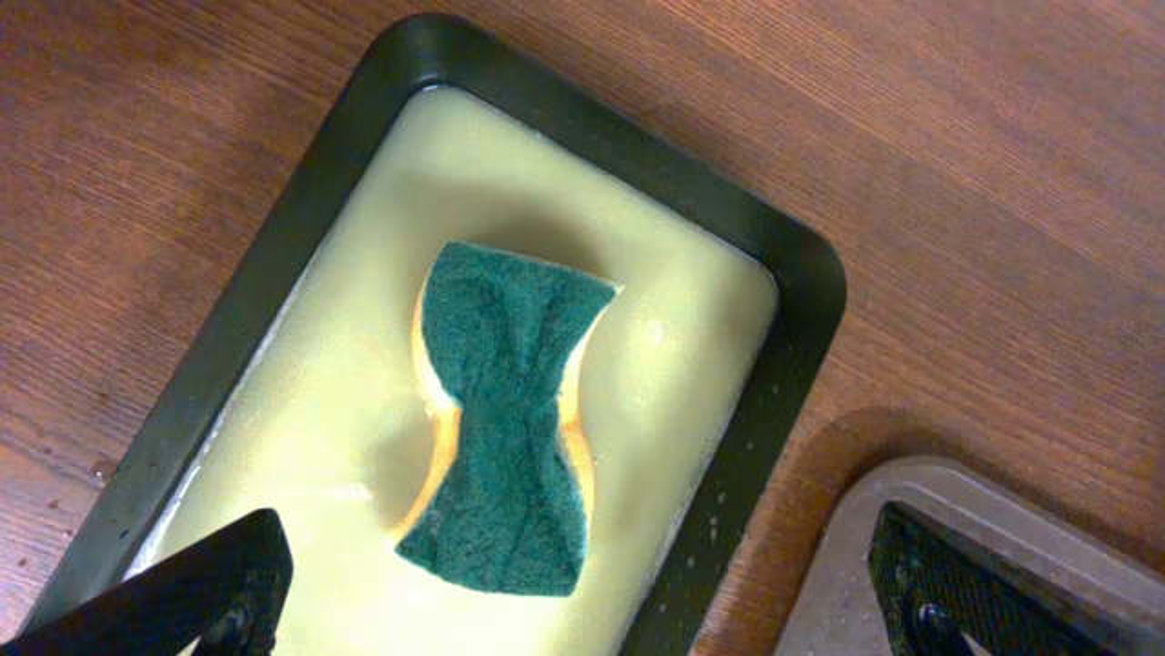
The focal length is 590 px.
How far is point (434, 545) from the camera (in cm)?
19.8
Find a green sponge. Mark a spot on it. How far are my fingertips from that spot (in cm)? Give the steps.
Where the fingertips would meet: pixel (578, 539), depth ≈ 9.5 cm
Green sponge: pixel (512, 308), depth ≈ 20.4 cm
Forward = object depth − fingertip depth = 20.4 − 9.5 = 10.9 cm
Right of the fingertips ≈ -2.4 cm
Down from the fingertips ≈ -4.1 cm
Distance = √(forward² + right² + down²) = √(10.9² + (-2.4)² + (-4.1)²) = 11.9 cm
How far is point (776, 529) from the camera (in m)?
0.254
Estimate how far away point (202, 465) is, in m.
0.212
